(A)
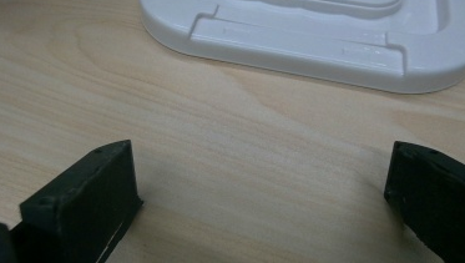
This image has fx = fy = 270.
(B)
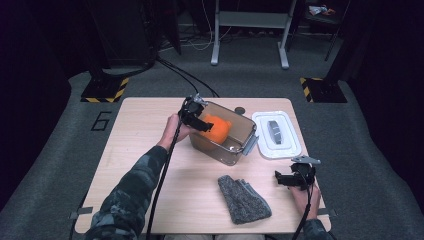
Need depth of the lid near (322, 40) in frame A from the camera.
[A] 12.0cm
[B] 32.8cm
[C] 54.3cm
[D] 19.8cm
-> [A] 12.0cm
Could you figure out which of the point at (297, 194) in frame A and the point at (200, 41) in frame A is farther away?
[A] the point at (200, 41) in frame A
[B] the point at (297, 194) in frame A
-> [A] the point at (200, 41) in frame A
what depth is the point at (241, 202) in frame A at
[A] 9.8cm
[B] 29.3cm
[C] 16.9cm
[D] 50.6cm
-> [A] 9.8cm
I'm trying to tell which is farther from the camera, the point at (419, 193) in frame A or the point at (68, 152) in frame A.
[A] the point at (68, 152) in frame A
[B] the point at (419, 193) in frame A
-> [A] the point at (68, 152) in frame A
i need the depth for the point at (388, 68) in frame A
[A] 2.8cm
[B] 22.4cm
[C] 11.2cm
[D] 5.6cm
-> [C] 11.2cm
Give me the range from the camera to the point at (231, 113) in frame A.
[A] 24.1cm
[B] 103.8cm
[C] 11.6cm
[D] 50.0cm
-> [C] 11.6cm
